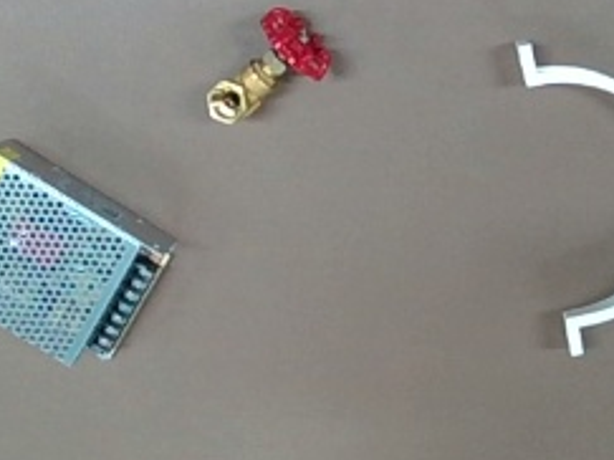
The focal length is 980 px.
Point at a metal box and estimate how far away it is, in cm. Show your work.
Location: (44, 254)
Edges: (6, 327), (92, 187)
Size in the image = √((92 - 6)² + (327 - 187)²) = 164 px
Actual size ≈ 10.9 cm
Distance from the camera = focal length × actual size / size in the image = 980 × 10.9 / 164 = 65.1 cm
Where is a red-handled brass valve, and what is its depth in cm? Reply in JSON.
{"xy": [296, 46], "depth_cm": 57.4}
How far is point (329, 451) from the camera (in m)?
0.664
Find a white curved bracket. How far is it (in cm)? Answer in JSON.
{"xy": [536, 77], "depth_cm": 58.7}
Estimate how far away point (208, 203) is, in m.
0.640
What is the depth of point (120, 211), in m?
0.635
